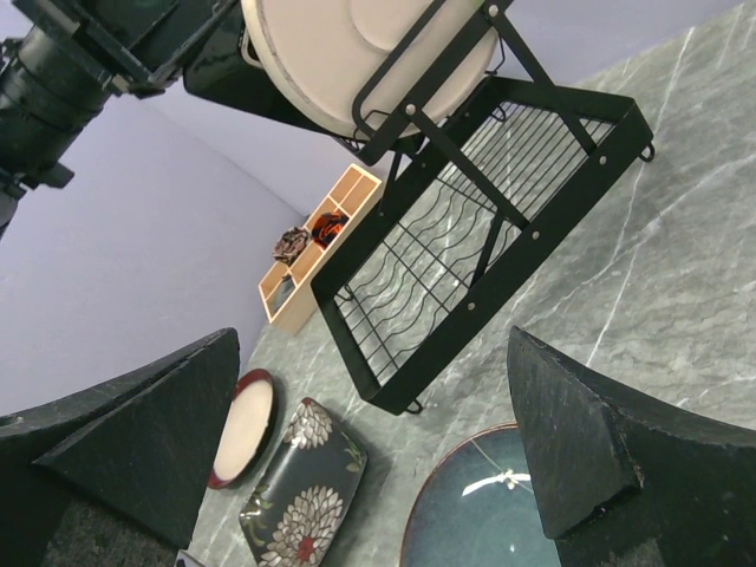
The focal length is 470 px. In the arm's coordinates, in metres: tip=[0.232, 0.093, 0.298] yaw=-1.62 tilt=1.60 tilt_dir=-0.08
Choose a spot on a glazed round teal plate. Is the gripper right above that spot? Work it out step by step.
Glazed round teal plate: pixel (474, 516)
Going straight down, the gripper lands at: (696, 525)
Error right in the picture ≈ -0.160 m
Error up in the picture ≈ 0.031 m
Picture right, in the arm's axes = (cos(yaw), sin(yaw)) = (cos(-1.62), sin(-1.62)) = (-0.049, -0.999)
Picture up, in the arm's axes = (-sin(yaw), cos(yaw)) = (0.999, -0.049)
Move = error right × picture right + error up × picture up = -0.160 × (-0.049, -0.999) + 0.031 × (0.999, -0.049) = (0.039, 0.158) m
Goal = tip + move = (0.232, 0.093) + (0.039, 0.158) = (0.271, 0.251) m
Length of the move = √(0.039² + 0.158²) = 0.163 m
Lined up (within 0.02 m)? 0.163 ≥ 0.02, so no
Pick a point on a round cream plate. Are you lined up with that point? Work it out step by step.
Round cream plate: pixel (321, 47)
Going straight down, the gripper lands at: (696, 525)
Error right in the picture ≈ -0.038 m
Error up in the picture ≈ 0.258 m
Picture right, in the arm's axes = (cos(yaw), sin(yaw)) = (cos(-1.62), sin(-1.62)) = (-0.049, -0.999)
Picture up, in the arm's axes = (-sin(yaw), cos(yaw)) = (0.999, -0.049)
Move = error right × picture right + error up × picture up = -0.038 × (-0.049, -0.999) + 0.258 × (0.999, -0.049) = (0.260, 0.025) m
Goal = tip + move = (0.232, 0.093) + (0.260, 0.025) = (0.492, 0.118) m
Length of the move = √(0.260² + 0.025²) = 0.261 m
Lined up (within 0.02 m)? 0.261 ≥ 0.02, so no
